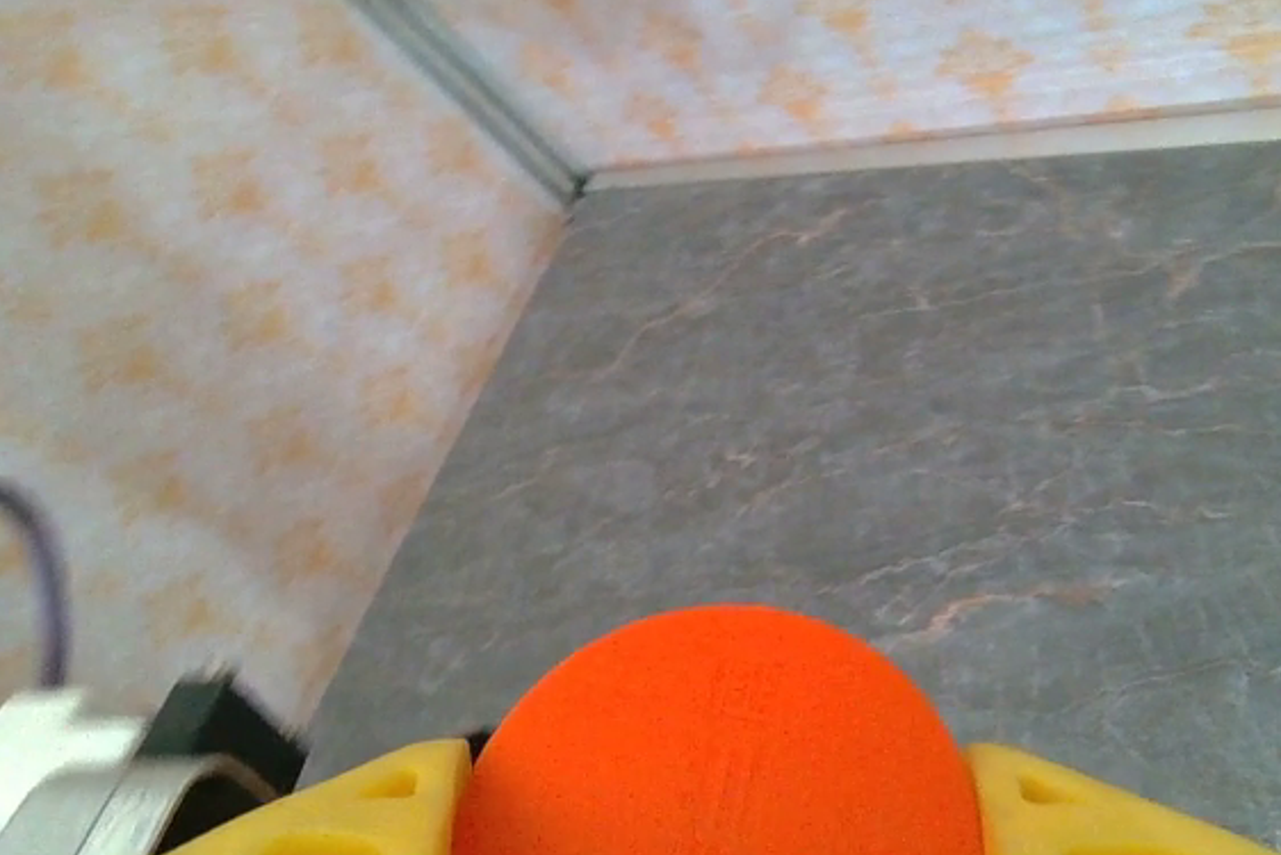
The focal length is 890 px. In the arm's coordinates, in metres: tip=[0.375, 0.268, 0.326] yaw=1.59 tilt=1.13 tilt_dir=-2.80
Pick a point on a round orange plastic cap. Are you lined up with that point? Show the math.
Round orange plastic cap: at (716, 821)
Where the gripper would land if lowered straight down: (733, 797)
Gap right in the picture ~ 0.011 m
Gap up in the picture ~ -0.006 m
Picture right, in the arm's axes = (cos(yaw), sin(yaw)) = (cos(1.59), sin(1.59)) = (-0.019, 1.000)
Picture up, in the arm's axes = (-sin(yaw), cos(yaw)) = (-1.000, -0.019)
Move = gap right * picture right + gap up * picture up = 0.011 * (-0.019, 1.000) + (-0.006) * (-1.000, -0.019) = (0.006, 0.011) m
Goal = tip + move = (0.375, 0.268) + (0.006, 0.011) = (0.381, 0.279) m
Length of the move = sqrt(0.006**2 + 0.011**2) = 0.013 m
Lined up (within 0.02 m)? 0.013 < 0.02, so yes
